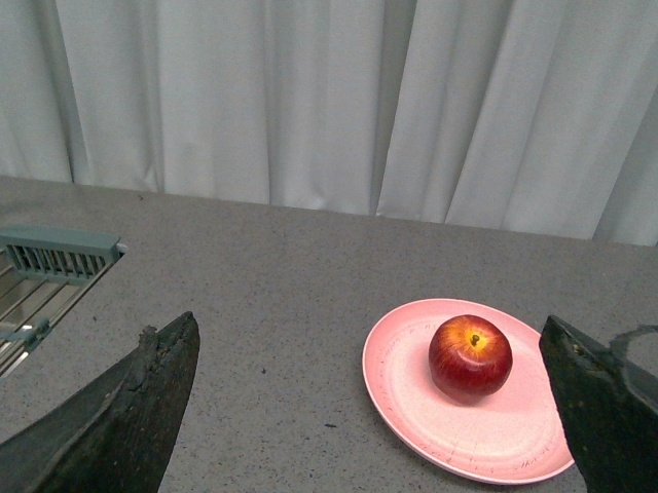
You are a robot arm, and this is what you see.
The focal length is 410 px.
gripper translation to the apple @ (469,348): 12.4 centimeters to the right, then 20.8 centimeters down, then 21.3 centimeters forward
